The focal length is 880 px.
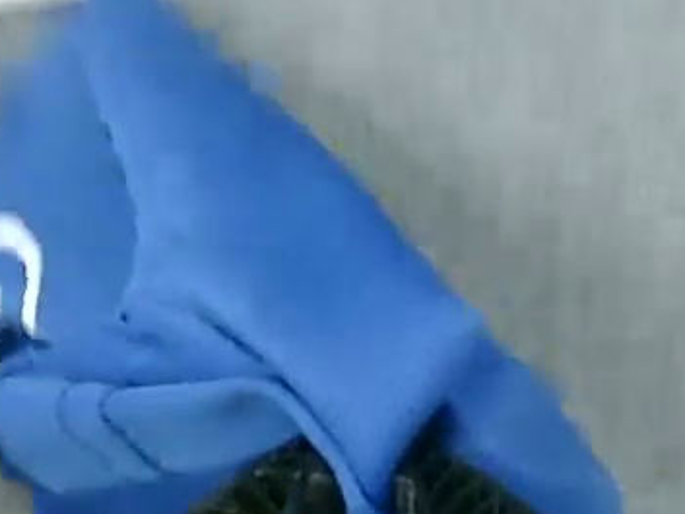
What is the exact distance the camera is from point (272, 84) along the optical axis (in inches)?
10.99

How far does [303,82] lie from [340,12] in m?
0.03

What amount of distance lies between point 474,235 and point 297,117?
2.59 inches

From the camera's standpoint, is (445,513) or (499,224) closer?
(445,513)

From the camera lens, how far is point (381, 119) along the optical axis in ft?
0.92

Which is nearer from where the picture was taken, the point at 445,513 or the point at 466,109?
the point at 445,513

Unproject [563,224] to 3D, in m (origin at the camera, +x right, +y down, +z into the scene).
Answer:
(0.071, -0.011, 0.278)

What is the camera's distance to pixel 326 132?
0.914ft

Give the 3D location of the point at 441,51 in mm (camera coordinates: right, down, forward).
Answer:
(31, -64, 281)

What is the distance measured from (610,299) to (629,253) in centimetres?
1.6

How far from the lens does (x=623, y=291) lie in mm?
278

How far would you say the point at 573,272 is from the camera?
27.8cm

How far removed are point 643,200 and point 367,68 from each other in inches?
3.84

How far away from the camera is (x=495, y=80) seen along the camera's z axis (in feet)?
0.92

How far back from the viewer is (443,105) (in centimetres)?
28.0

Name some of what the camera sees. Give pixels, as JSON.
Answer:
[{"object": "blue shirt", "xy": [206, 330]}]

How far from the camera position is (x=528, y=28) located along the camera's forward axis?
282 millimetres
